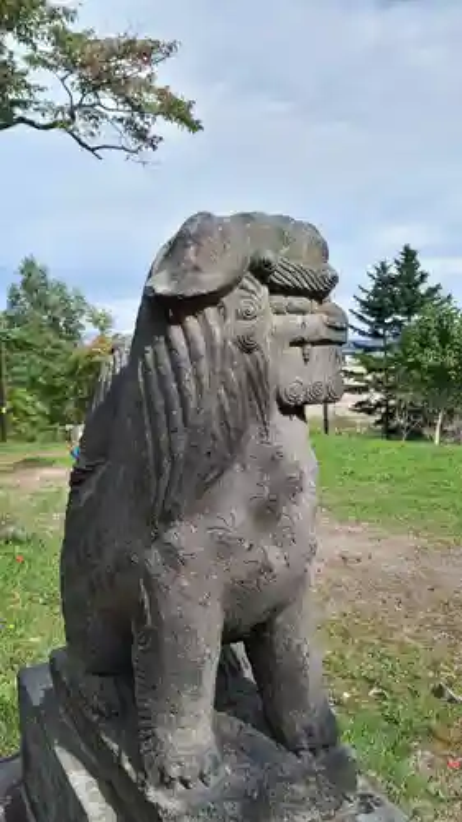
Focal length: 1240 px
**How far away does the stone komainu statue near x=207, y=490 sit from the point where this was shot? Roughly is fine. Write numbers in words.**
one hundred sixty-seven centimetres

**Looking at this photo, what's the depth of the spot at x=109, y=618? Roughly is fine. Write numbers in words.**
one hundred eighty-three centimetres

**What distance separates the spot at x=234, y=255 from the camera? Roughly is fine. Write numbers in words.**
one hundred sixty centimetres

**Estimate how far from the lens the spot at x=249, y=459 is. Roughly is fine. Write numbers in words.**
one hundred sixty-eight centimetres

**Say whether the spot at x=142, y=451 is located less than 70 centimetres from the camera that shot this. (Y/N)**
N

